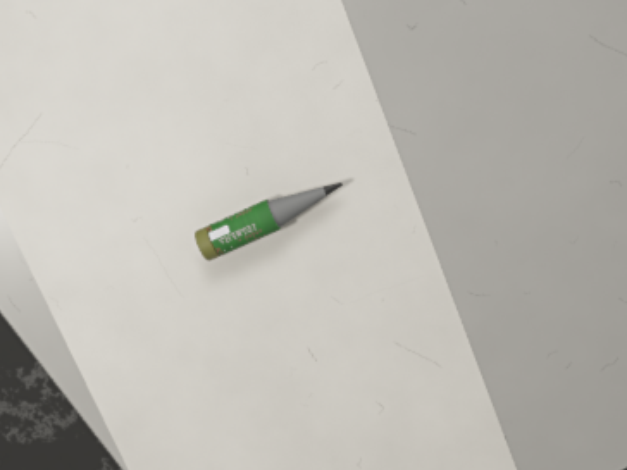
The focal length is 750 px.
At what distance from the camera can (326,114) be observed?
424 mm

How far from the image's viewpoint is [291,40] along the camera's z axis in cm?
41.6

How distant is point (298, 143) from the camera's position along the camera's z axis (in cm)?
42.7

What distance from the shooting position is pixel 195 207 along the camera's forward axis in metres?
0.434

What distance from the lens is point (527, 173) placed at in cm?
43.0

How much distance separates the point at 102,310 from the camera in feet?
1.462

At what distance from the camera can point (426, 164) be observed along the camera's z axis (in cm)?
42.9

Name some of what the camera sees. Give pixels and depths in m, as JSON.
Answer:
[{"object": "marker", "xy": [255, 222], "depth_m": 0.416}]

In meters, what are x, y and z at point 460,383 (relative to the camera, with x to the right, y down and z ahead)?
(0.088, 0.089, 0.454)

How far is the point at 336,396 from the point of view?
1.497ft
